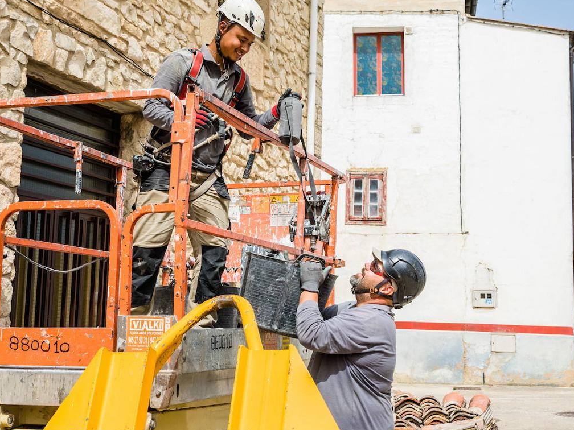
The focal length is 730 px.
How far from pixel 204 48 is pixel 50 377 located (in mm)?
2305

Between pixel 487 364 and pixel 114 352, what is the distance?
1362cm

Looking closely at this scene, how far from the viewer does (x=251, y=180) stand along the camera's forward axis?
29.7ft

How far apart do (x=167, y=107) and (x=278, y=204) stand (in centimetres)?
244

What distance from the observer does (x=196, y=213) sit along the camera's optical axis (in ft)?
14.5

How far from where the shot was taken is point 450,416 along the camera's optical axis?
6.15 metres

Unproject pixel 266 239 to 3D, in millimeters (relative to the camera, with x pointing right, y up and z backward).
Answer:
(-171, -205, -6164)

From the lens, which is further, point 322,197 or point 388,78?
point 388,78

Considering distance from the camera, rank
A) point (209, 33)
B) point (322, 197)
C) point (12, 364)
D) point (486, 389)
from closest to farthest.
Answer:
point (12, 364) < point (322, 197) < point (209, 33) < point (486, 389)

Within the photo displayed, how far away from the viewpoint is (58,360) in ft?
10.6

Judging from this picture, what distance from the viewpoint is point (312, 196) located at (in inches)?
176

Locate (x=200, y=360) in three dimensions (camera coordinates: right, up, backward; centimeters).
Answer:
(-39, -65, -326)

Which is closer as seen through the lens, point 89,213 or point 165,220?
point 165,220

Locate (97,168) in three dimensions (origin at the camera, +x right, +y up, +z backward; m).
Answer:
(-1.78, 0.44, -6.87)

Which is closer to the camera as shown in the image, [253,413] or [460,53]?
[253,413]

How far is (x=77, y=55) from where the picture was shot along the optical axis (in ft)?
20.4

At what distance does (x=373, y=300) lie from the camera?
12.3 ft

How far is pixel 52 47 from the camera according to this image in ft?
19.5

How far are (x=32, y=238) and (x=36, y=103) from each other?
252 centimetres

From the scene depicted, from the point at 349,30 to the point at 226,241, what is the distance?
41.5 ft

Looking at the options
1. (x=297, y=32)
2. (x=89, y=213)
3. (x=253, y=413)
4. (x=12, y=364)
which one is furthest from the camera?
(x=297, y=32)

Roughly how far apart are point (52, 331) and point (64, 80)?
3520 millimetres

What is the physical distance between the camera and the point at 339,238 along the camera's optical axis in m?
16.5
